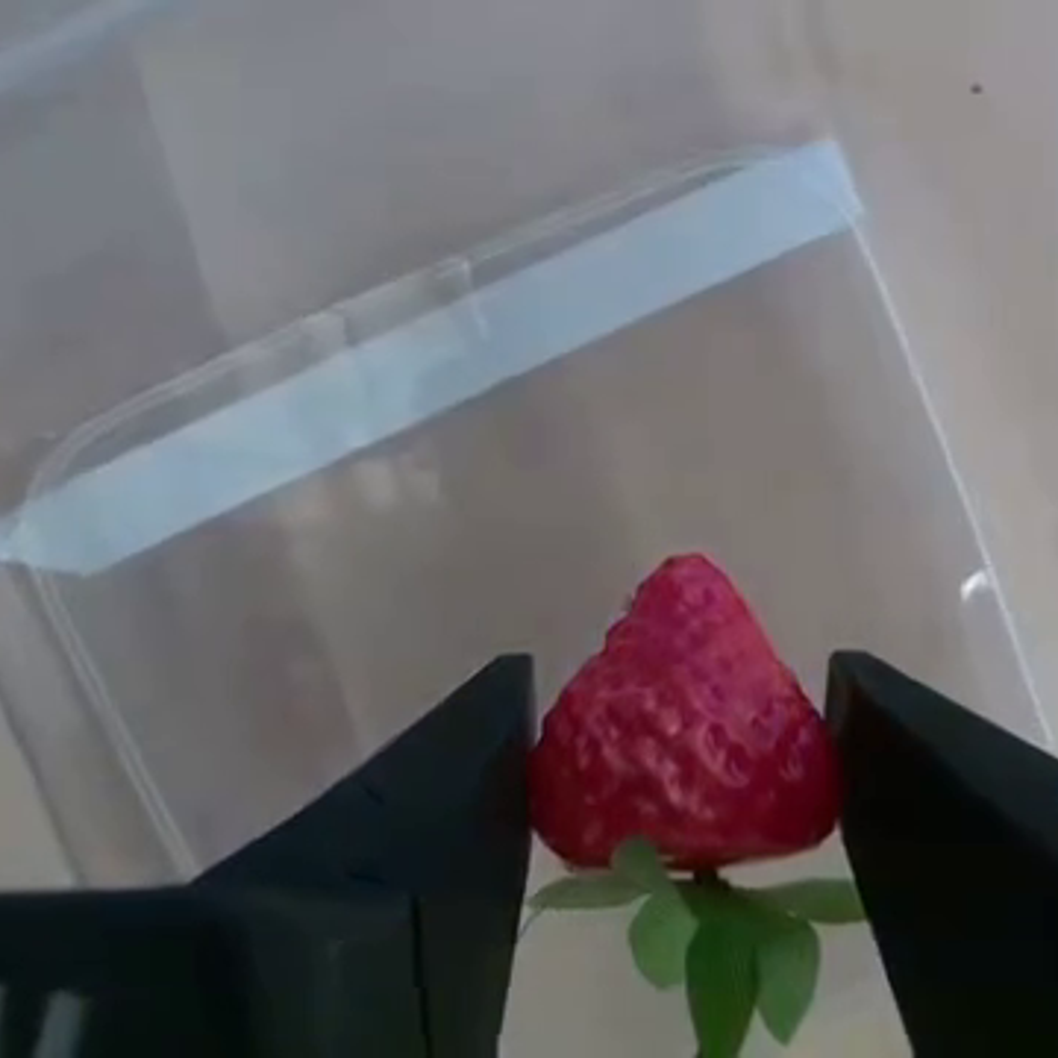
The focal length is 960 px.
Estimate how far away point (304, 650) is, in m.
0.131
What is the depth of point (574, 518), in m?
0.133
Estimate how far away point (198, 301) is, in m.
0.124
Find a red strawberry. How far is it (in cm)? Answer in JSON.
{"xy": [686, 762], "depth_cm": 8.8}
